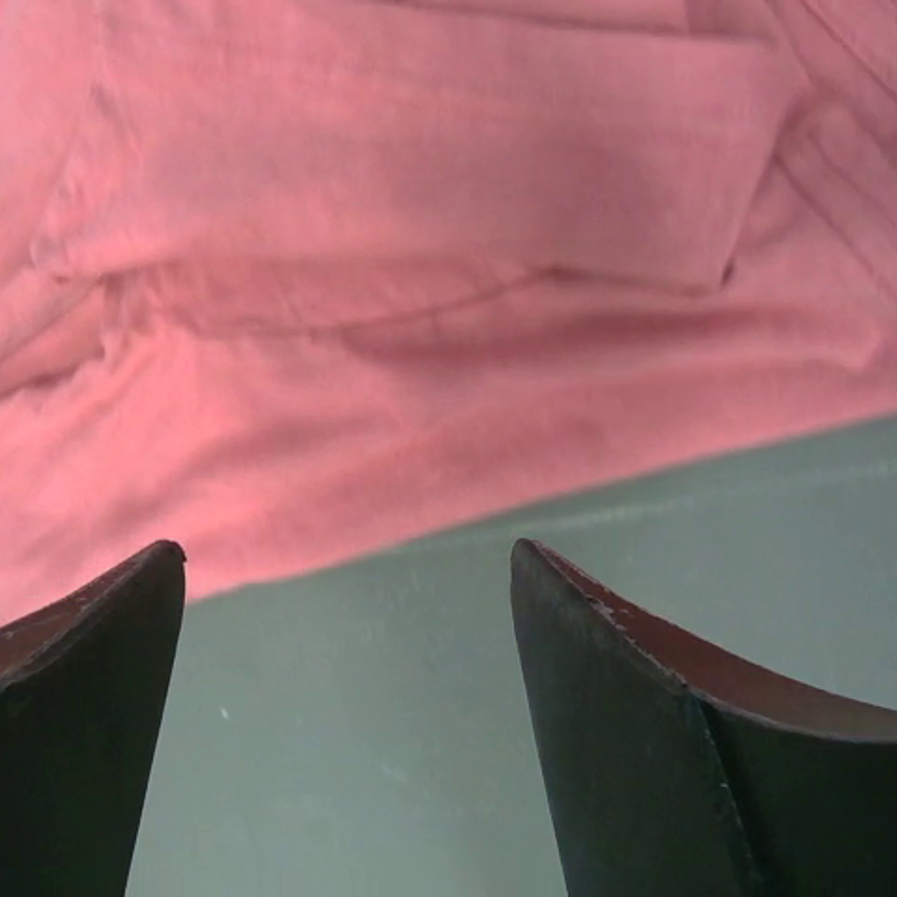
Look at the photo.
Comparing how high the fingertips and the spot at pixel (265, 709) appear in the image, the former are higher.
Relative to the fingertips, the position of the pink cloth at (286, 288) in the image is higher.
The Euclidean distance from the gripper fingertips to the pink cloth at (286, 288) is 0.115 metres.
